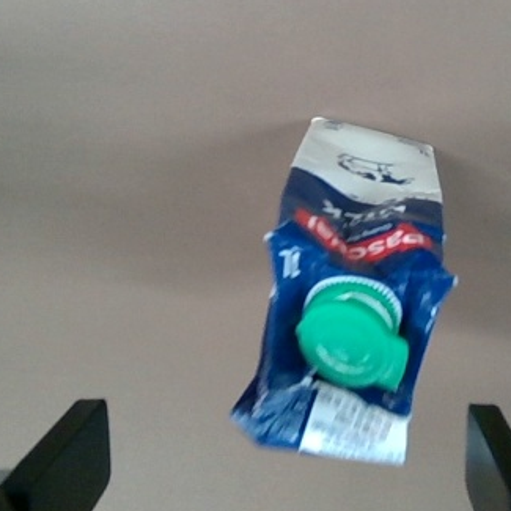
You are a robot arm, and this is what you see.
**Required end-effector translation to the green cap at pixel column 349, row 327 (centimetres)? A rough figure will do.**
Right 2 centimetres / up 2 centimetres / forward 3 centimetres.

